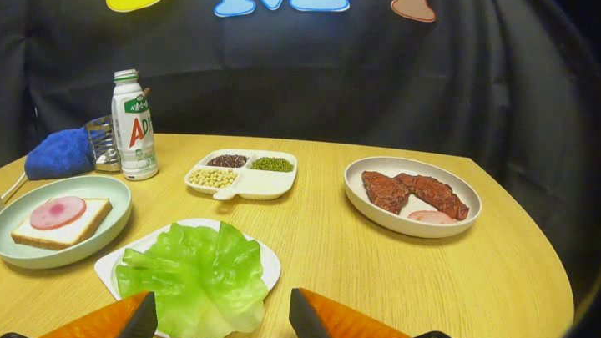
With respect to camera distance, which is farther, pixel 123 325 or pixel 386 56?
pixel 386 56

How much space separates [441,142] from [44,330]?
2.724 ft

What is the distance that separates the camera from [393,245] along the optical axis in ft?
0.89

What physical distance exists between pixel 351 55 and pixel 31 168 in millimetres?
749

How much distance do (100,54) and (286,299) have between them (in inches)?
35.92

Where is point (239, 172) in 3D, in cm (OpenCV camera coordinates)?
(-8.7, 0.5, 38.9)

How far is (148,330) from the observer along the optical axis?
9.7cm

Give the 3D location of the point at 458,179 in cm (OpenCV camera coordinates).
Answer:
(24.9, 1.1, 37.0)

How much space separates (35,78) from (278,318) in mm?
1247

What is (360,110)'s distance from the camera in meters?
0.65

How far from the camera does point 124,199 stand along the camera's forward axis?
0.942 feet

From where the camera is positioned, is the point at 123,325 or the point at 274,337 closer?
the point at 123,325

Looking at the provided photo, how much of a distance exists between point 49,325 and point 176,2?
818 mm

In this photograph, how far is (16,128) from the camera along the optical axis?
0.61m

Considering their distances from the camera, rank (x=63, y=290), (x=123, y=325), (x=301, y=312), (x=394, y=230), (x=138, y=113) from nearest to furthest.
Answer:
1. (x=123, y=325)
2. (x=301, y=312)
3. (x=63, y=290)
4. (x=394, y=230)
5. (x=138, y=113)

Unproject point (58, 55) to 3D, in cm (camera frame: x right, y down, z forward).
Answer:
(-81.3, -51.4, 60.9)

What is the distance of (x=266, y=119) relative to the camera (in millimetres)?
681

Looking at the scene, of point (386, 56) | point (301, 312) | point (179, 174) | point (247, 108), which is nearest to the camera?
point (301, 312)

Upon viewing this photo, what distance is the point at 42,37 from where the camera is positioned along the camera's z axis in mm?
565

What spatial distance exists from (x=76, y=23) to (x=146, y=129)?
73.4 centimetres

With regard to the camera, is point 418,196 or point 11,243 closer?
point 11,243

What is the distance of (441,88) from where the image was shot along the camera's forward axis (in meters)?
0.60

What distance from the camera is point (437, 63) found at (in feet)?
1.88
